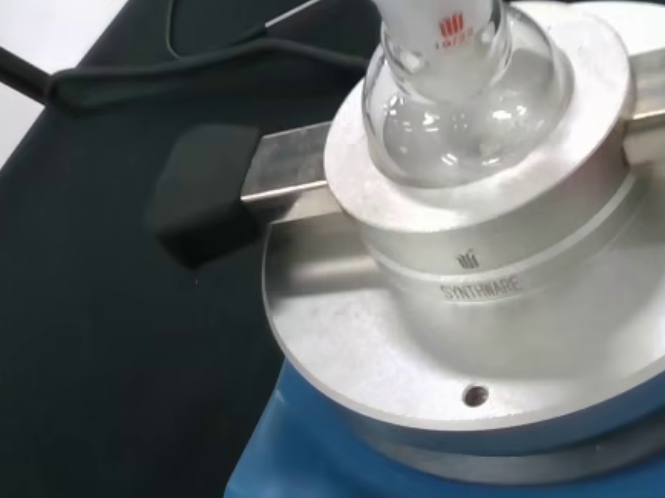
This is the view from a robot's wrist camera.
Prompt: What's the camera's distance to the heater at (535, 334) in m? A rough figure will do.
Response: 0.23 m

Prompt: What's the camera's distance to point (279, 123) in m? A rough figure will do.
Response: 0.48 m

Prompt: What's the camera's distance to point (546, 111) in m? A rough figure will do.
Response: 0.21 m

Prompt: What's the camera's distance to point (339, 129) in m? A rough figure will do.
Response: 0.25 m

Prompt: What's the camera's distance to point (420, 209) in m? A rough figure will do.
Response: 0.22 m

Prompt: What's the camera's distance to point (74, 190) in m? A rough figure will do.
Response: 0.53 m

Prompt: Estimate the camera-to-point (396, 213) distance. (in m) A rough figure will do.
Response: 0.22 m

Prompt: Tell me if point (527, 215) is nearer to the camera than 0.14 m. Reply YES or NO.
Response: NO

